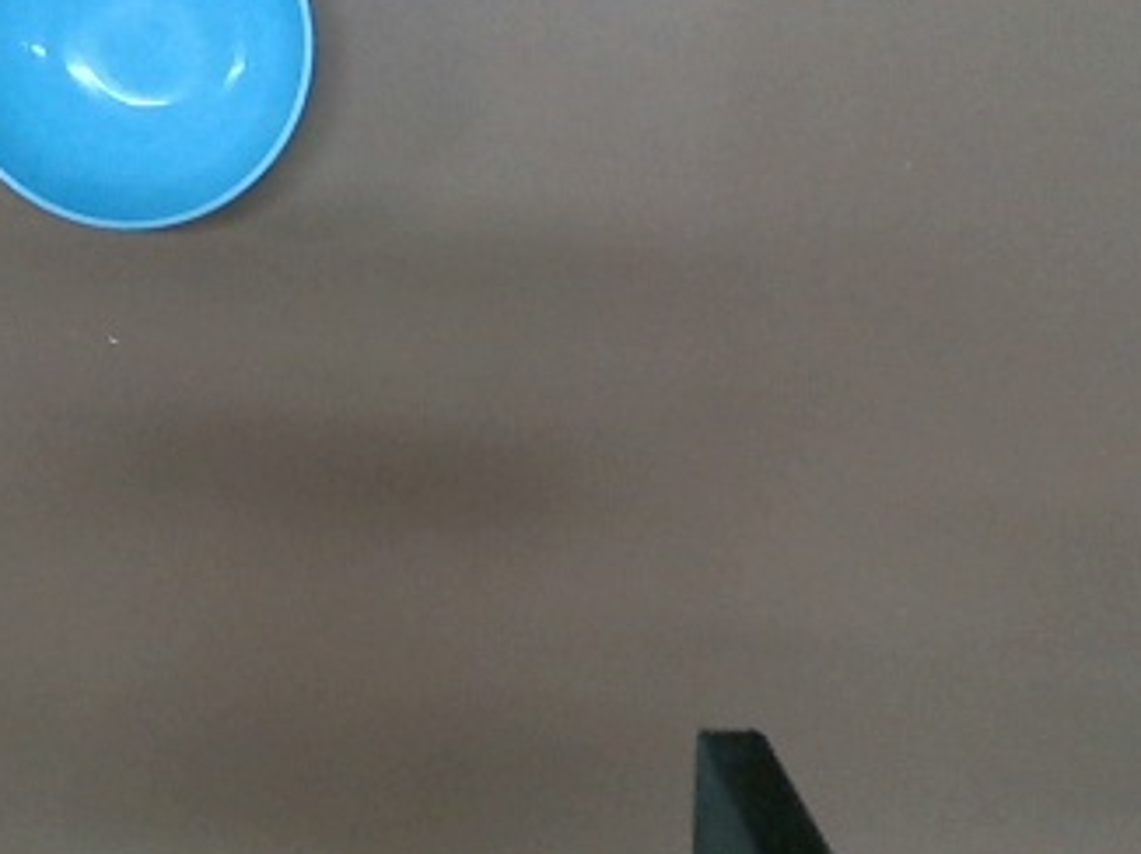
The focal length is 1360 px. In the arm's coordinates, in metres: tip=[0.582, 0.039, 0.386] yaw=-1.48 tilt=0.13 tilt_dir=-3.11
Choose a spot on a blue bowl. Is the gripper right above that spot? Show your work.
Blue bowl: at (120, 1)
Going straight down, the gripper lands at: (367, 191)
Error right in the picture ≈ -0.092 m
Error up in the picture ≈ 0.077 m
Picture right, in the arm's axes = (cos(yaw), sin(yaw)) = (cos(-1.48), sin(-1.48)) = (0.091, -0.996)
Picture up, in the arm's axes = (-sin(yaw), cos(yaw)) = (0.996, 0.091)
Move = error right · picture right + error up · picture up = -0.092 · (0.091, -0.996) + 0.077 · (0.996, 0.091) = (0.068, 0.099) m
Goal = tip + move = (0.582, 0.039) + (0.068, 0.099) = (0.650, 0.138) m
Distance to move = √(0.068² + 0.099²) = 0.120 m
Lined up (within 0.02 m)? 0.120 ≥ 0.02, so no
